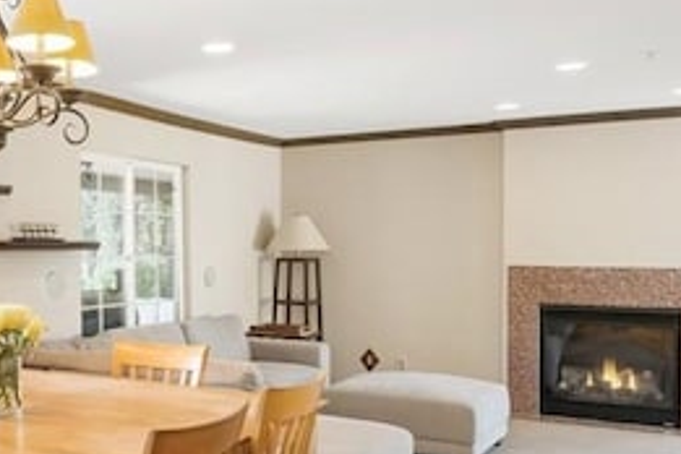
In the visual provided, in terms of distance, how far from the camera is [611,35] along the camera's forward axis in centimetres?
472

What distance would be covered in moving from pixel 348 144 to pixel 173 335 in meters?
2.94

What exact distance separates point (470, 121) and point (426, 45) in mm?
2914

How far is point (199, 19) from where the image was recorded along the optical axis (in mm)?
3983

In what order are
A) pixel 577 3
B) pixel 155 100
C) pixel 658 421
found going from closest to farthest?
pixel 577 3 → pixel 155 100 → pixel 658 421

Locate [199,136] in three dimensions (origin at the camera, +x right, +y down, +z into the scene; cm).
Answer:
(-115, -73, 698)

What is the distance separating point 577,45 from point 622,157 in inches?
101

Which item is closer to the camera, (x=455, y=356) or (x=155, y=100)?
(x=155, y=100)

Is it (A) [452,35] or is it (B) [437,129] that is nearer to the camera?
(A) [452,35]

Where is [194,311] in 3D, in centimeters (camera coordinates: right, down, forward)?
(-120, 69, 695)

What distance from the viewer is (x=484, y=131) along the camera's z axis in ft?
25.3

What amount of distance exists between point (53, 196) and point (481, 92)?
2938 millimetres

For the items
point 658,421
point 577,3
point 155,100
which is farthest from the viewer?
point 658,421

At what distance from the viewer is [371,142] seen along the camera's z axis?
26.6ft

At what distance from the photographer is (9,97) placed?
8.18 ft

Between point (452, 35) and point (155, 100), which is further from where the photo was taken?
point (155, 100)

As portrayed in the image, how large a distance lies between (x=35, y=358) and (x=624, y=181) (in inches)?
189

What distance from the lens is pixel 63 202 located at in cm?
535

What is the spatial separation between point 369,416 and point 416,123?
286cm

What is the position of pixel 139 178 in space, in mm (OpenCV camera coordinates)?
(-1539, -372, 6490)

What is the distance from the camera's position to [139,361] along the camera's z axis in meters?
3.24

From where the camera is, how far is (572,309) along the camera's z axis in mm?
7395

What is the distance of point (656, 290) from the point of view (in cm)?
717
